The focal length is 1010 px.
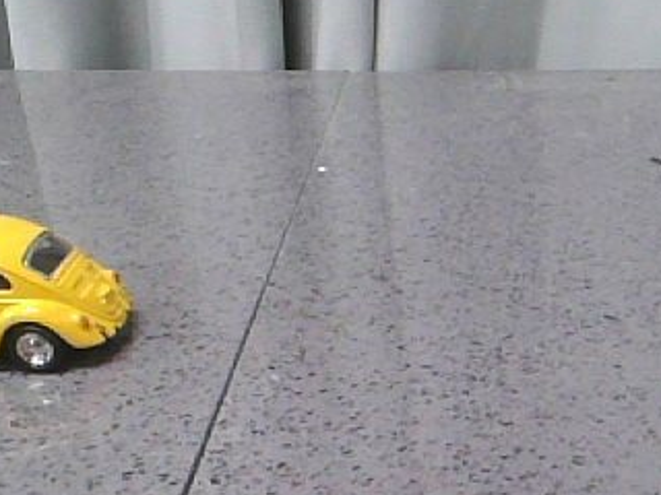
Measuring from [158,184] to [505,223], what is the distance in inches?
6.56

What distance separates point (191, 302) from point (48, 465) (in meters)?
0.103

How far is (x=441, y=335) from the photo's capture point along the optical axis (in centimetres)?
33.5

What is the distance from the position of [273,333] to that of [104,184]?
0.590 ft

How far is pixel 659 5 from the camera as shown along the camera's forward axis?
669 mm

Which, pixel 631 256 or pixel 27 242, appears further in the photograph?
pixel 631 256

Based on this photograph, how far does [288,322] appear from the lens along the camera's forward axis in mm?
347

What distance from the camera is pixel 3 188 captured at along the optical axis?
0.485 m

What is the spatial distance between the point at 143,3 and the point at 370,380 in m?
0.463

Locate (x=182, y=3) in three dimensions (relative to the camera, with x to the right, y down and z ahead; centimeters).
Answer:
(-9.7, -16.0, 68.6)

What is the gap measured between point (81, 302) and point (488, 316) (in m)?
0.135

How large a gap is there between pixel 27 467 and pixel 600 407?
16.1cm

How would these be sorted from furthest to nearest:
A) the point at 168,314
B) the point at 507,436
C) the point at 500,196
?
the point at 500,196, the point at 168,314, the point at 507,436

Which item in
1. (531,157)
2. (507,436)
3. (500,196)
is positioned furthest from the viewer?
(531,157)

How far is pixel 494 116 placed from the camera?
1.891ft

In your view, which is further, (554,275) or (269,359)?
(554,275)

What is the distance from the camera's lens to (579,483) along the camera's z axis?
257 mm

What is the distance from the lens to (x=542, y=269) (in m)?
0.382

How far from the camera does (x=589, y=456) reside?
0.879 feet

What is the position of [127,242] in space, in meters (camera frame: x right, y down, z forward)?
(-0.083, -0.002, 0.418)

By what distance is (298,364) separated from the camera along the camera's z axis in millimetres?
321

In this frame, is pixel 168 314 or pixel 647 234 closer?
pixel 168 314

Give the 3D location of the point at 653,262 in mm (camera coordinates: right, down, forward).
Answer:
(122, 6, 383)
